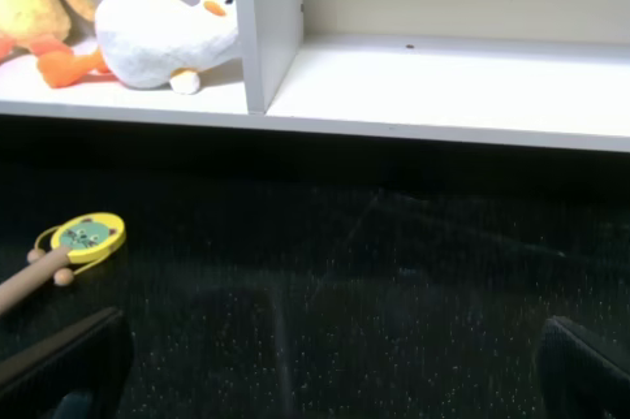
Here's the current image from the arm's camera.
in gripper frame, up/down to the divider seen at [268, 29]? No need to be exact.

Up by 3 cm.

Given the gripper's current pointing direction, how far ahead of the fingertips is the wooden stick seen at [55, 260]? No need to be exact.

16 cm.

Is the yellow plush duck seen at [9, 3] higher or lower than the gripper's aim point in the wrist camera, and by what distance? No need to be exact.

Up by 4 cm.

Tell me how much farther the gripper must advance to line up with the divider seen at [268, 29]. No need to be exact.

26 cm.

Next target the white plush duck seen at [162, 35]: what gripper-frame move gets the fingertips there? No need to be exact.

Left by 13 cm; up by 3 cm; forward by 25 cm.

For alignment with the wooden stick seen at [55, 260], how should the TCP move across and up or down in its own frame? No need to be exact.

Left by 20 cm; down by 11 cm.

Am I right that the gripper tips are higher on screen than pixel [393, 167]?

No.

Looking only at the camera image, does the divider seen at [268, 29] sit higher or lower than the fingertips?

Higher.

